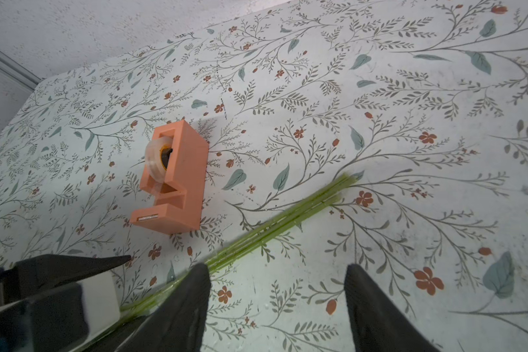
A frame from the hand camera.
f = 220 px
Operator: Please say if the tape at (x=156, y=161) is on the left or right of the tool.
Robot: Left
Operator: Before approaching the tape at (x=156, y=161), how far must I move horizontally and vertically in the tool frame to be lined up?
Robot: Left: 0.132 m, down: 0.024 m
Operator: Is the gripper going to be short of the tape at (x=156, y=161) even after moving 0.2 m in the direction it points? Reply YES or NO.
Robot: NO
